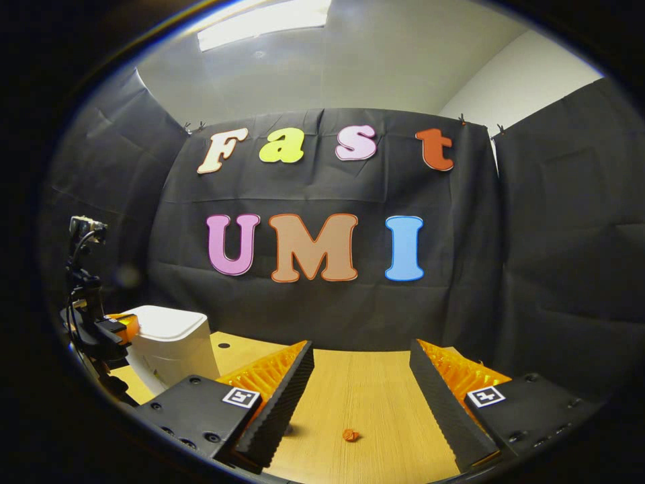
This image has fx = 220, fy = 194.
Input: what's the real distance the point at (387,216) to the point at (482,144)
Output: Roughly 86.3 centimeters.
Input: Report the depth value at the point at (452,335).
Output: Roughly 77.5 centimeters.
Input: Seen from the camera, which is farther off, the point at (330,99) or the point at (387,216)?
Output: The point at (330,99).
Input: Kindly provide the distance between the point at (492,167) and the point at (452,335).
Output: Roughly 105.9 centimeters.
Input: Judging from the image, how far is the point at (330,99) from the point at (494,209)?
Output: Roughly 245.9 centimeters.
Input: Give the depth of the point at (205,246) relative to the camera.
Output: Roughly 101.8 centimeters.
